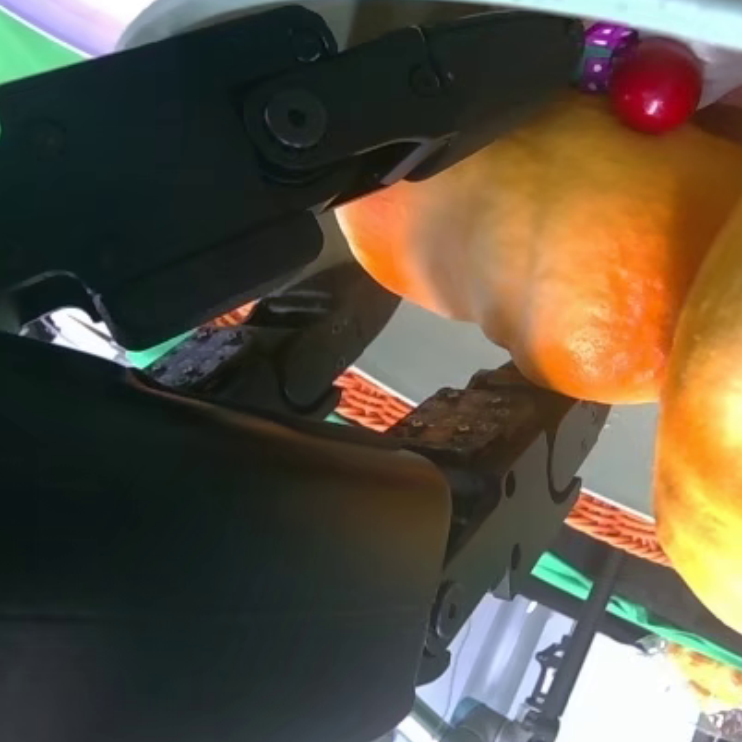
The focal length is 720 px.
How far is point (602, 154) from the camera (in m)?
0.105
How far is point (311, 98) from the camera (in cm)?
7.8
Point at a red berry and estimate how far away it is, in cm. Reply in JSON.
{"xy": [658, 78], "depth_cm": 10.2}
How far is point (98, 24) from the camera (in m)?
0.255
